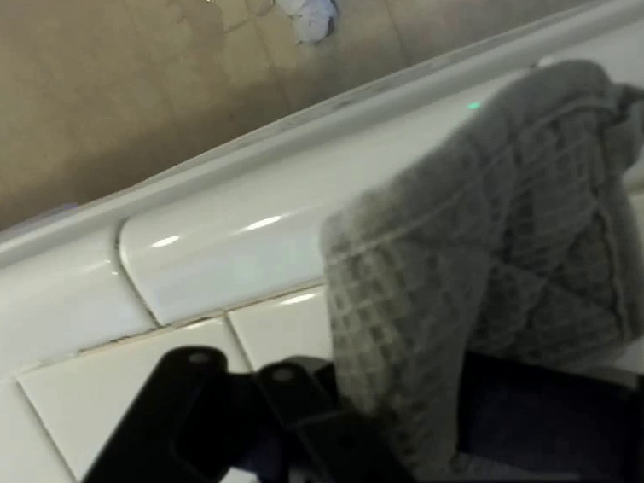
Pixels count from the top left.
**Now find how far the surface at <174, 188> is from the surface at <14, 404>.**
13.0 centimeters.

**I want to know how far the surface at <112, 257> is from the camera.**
23.8 centimeters.

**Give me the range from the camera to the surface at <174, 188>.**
24.5 centimeters.

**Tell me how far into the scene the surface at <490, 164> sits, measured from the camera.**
12.1 centimeters.

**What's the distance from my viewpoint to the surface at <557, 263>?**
14.4 centimeters.

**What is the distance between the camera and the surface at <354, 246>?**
11.9 centimeters.

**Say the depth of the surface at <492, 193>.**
12.2 centimeters.

